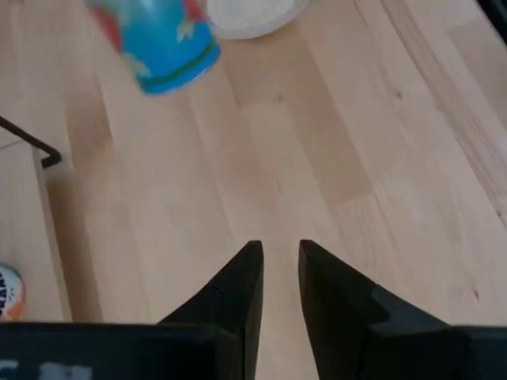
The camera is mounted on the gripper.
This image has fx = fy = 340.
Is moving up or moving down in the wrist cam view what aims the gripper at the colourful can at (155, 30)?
up
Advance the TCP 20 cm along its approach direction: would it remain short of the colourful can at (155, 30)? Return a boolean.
false
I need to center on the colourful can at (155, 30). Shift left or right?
left
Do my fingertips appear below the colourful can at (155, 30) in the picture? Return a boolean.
true
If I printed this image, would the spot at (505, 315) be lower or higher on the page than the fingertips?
lower
